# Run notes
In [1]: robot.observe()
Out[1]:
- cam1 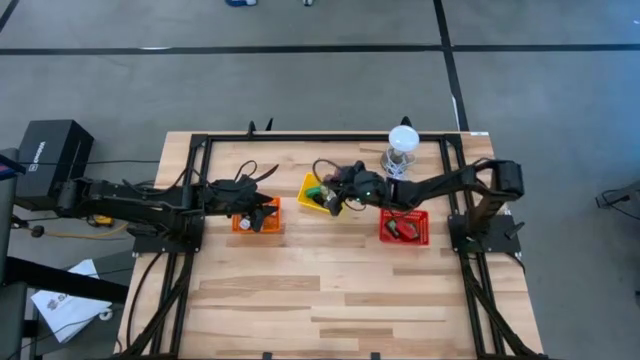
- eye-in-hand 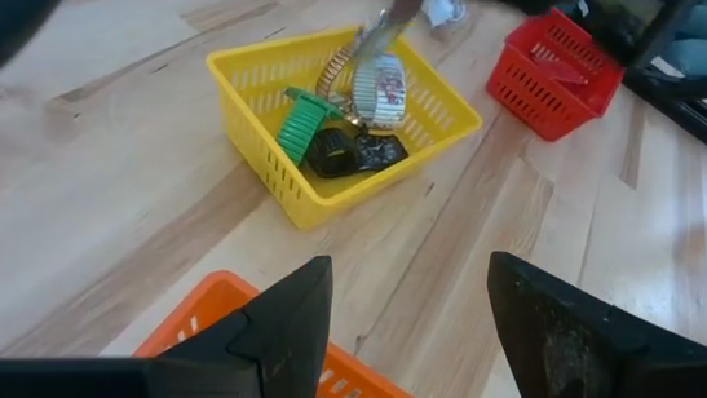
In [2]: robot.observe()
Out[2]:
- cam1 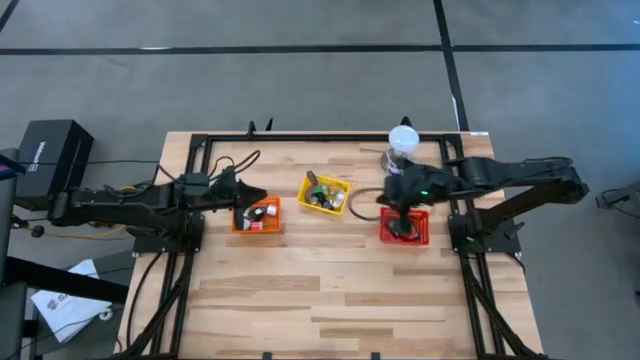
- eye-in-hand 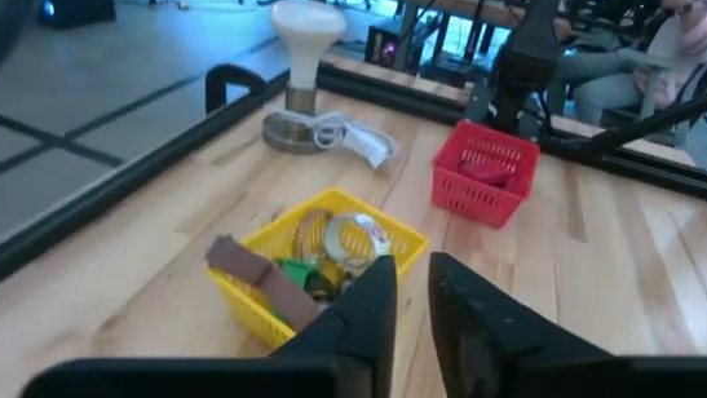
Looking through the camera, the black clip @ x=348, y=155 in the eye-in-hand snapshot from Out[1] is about 275 mm away.
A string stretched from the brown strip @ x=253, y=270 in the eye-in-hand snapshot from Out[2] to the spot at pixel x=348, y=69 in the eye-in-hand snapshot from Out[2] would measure 600 mm.
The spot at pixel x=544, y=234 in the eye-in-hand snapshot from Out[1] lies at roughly 336 mm from the camera.
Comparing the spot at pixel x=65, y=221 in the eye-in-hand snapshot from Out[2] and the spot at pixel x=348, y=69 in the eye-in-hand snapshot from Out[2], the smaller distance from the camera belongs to the spot at pixel x=65, y=221 in the eye-in-hand snapshot from Out[2].
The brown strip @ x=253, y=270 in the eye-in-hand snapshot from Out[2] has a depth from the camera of 315 mm.
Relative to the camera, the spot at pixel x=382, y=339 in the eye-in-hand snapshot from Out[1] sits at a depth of 240 mm.
